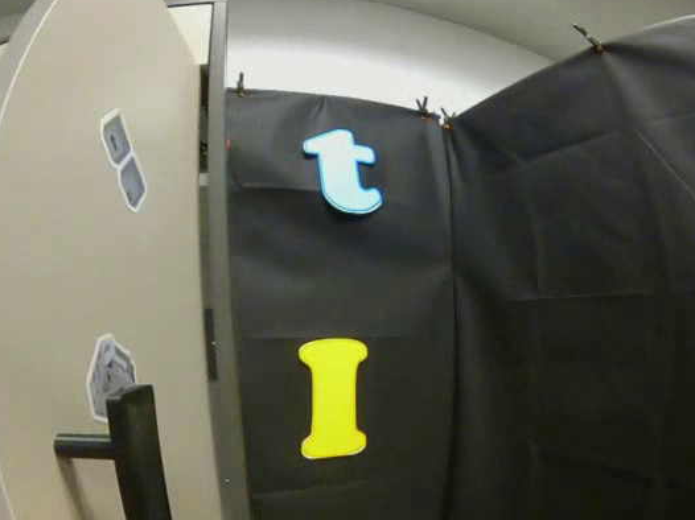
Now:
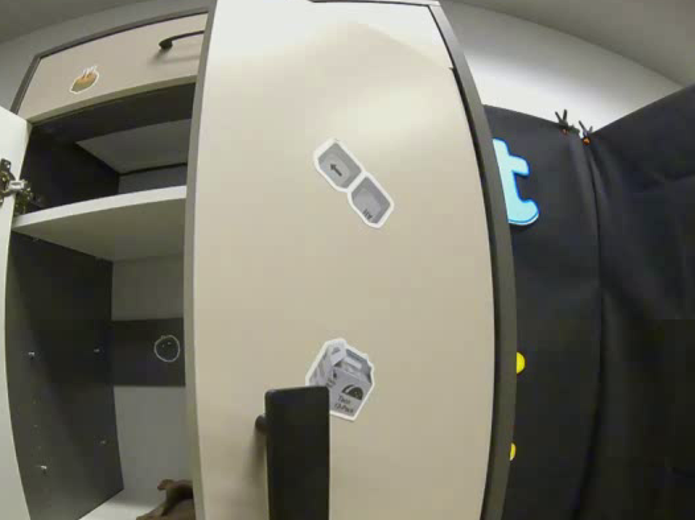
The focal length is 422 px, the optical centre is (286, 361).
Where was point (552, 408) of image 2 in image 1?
[403, 396]
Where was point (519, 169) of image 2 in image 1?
[365, 158]
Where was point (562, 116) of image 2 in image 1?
[422, 103]
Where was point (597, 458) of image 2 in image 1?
[461, 443]
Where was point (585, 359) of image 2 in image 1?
[437, 344]
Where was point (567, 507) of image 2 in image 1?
[435, 493]
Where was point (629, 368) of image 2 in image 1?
[485, 352]
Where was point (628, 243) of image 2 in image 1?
[482, 226]
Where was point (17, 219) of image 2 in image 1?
out of view
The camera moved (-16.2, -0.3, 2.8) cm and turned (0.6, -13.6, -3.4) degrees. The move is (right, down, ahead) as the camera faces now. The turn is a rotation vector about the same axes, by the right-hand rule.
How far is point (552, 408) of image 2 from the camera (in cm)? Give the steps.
Same point in image 1: (403, 396)
Lens distortion: too large to triangulate
Depth ≈ 98.9 cm
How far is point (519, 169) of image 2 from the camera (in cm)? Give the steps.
Same point in image 1: (365, 158)
Lens distortion: too large to triangulate
Depth ≈ 96.6 cm
